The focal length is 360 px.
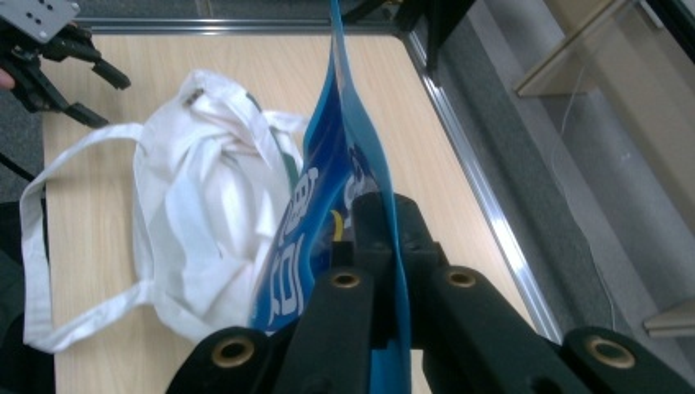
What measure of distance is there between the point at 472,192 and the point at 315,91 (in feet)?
1.050

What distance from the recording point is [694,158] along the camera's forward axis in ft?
4.121

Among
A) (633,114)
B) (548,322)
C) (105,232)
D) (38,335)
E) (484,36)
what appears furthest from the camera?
(484,36)

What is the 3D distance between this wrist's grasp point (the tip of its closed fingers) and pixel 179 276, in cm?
34.5

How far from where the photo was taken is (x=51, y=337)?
335 mm

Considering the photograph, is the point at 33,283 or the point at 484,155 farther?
the point at 484,155

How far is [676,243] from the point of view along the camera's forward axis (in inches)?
69.01

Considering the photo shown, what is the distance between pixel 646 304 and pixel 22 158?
2361 mm

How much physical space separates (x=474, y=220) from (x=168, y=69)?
537mm

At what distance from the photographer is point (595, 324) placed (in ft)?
4.659

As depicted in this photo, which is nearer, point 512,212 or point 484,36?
point 512,212

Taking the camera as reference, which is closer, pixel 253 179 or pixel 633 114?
pixel 253 179

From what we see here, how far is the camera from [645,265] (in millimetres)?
1628

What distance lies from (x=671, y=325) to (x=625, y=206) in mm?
594

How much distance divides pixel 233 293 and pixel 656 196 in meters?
2.278

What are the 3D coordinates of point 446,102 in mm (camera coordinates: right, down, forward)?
(190, -180, 680)

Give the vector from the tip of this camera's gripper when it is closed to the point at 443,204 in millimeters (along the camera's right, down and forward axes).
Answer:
(149, 6, 472)

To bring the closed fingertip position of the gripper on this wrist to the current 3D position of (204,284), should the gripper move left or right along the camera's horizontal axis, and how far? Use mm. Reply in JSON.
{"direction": "left", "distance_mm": 162}

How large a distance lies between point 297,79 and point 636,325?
172.9 centimetres

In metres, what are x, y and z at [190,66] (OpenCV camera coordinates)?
(-0.241, -0.201, 0.548)

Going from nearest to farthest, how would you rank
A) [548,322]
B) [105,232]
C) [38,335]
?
1. [38,335]
2. [105,232]
3. [548,322]

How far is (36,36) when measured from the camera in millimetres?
343

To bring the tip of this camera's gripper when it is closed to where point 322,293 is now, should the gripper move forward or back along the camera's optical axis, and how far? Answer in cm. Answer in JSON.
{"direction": "back", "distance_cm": 4.6}

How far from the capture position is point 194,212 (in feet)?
1.335

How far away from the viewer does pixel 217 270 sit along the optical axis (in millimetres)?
386

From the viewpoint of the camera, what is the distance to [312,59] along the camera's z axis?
2.048ft

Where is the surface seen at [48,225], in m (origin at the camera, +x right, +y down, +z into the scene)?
(-0.344, 0.033, 0.408)
